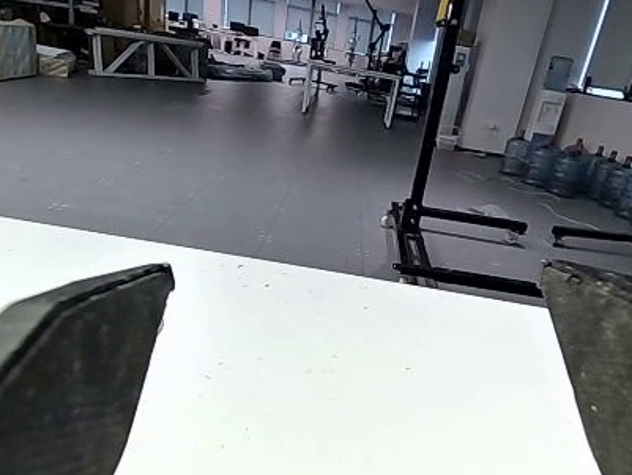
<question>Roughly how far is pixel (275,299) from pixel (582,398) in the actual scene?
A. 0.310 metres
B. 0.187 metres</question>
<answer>A</answer>
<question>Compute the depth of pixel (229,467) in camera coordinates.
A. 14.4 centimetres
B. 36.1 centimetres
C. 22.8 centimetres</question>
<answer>C</answer>
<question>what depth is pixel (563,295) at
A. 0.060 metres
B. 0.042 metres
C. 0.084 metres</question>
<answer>C</answer>
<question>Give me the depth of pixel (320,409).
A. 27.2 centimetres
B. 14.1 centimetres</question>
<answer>A</answer>
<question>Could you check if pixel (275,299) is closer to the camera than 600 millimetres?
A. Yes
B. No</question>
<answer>A</answer>
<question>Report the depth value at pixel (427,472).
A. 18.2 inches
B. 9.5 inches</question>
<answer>B</answer>
